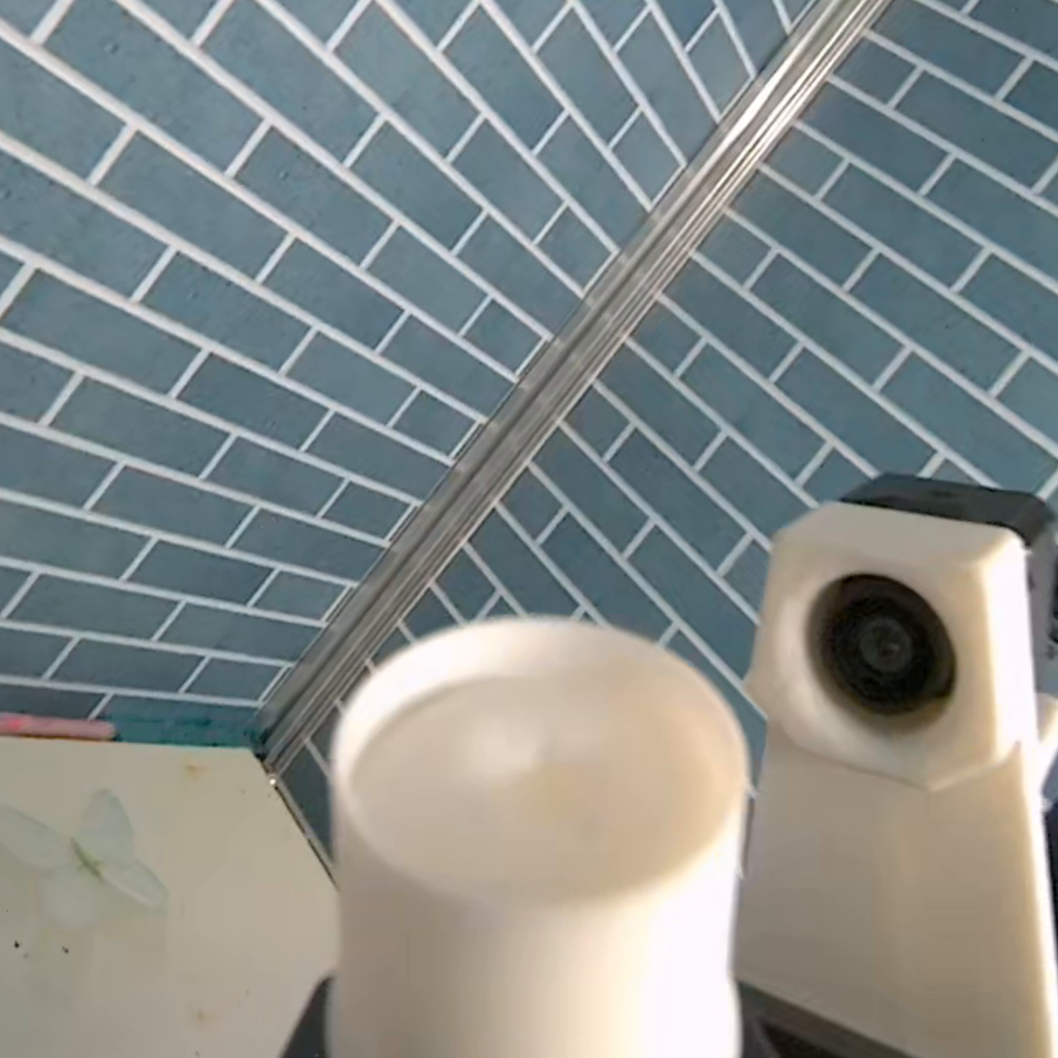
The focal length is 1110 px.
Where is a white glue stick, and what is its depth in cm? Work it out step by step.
Position in the image: (540, 755)
Endpoints: (339, 945), (730, 948)
Size in the image = sqrt((730 - 339)^2 + (948 - 945)^2) = 391 px
Physical size: about 2.2 cm
Depth = focal length * physical size / size in the image = 1110 * 2.2 / 391 = 6.2 cm
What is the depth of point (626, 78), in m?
0.752
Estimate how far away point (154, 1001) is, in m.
0.590
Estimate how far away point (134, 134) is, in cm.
54.0
